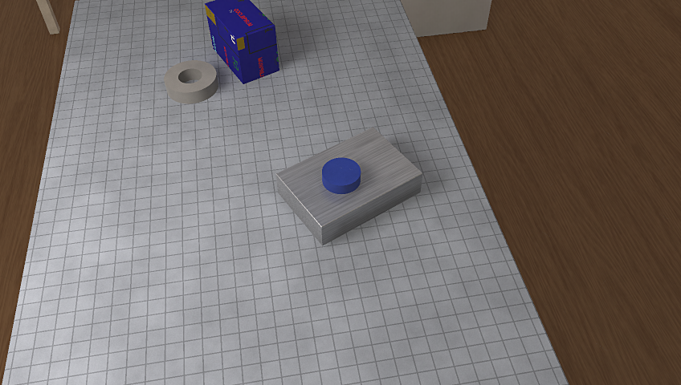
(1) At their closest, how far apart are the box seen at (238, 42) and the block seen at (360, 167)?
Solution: About 19.6 cm.
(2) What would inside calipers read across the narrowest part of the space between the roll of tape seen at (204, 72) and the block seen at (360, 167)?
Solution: About 19.8 cm.
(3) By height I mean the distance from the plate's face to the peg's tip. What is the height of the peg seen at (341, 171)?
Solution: About 1.4 cm.
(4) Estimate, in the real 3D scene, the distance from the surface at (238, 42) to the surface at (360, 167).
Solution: About 24.7 cm.
